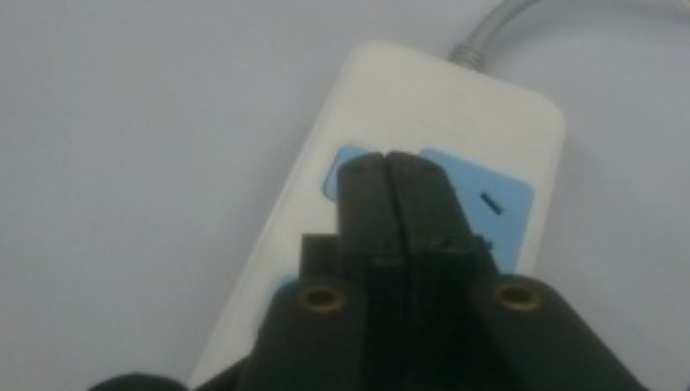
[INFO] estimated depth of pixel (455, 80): 18.4 centimetres
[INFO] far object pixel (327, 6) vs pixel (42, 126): pixel (327, 6)
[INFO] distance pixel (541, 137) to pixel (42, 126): 16.4 centimetres
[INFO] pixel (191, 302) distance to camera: 17.9 centimetres
